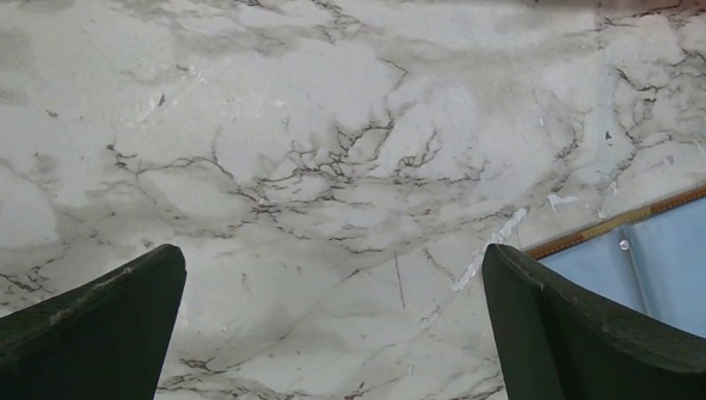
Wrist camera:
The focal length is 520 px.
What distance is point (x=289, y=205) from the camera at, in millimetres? 276 mm
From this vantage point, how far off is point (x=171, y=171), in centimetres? 27.0 cm
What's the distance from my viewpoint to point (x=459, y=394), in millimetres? 292 mm
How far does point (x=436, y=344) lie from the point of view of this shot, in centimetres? 28.8 cm
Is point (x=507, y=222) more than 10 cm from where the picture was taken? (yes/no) yes
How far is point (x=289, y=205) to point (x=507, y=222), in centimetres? 11.9 cm
